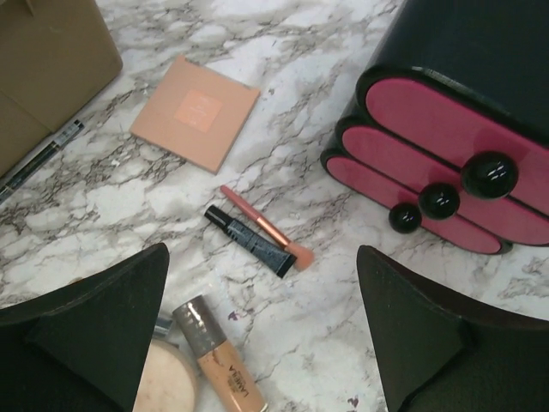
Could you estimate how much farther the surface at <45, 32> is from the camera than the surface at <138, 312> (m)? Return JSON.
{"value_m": 0.143}
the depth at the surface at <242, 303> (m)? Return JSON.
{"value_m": 0.322}
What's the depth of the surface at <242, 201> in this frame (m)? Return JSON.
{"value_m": 0.338}
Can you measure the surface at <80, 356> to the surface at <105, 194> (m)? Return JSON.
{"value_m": 0.287}
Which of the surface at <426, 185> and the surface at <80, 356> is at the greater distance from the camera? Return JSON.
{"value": "surface at <426, 185>"}
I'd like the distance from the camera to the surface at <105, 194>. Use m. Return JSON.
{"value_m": 0.337}
